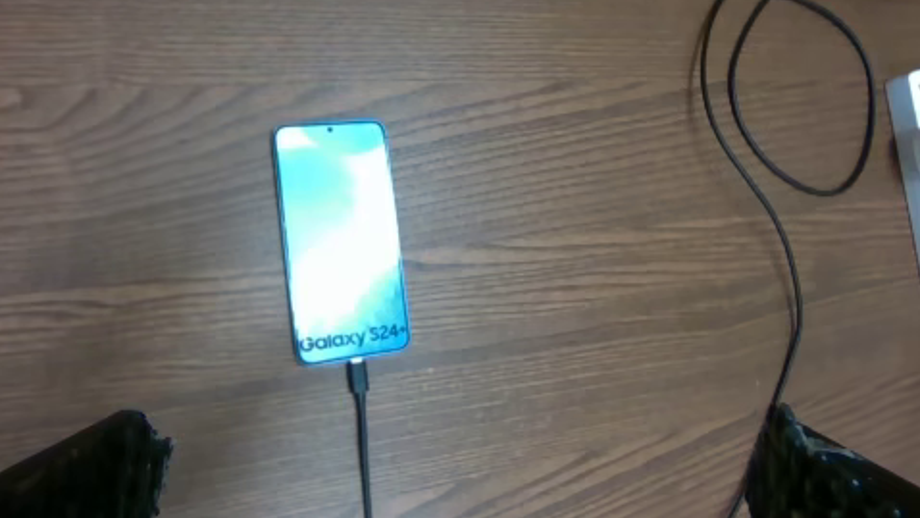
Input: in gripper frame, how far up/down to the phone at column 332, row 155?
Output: The gripper should go 0.068 meters down.
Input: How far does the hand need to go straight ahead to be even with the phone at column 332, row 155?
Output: Close to 0.323 meters.
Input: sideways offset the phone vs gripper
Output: For the phone: 0.088 meters to the left.
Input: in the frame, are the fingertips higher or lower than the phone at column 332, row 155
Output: The fingertips are lower in the frame.
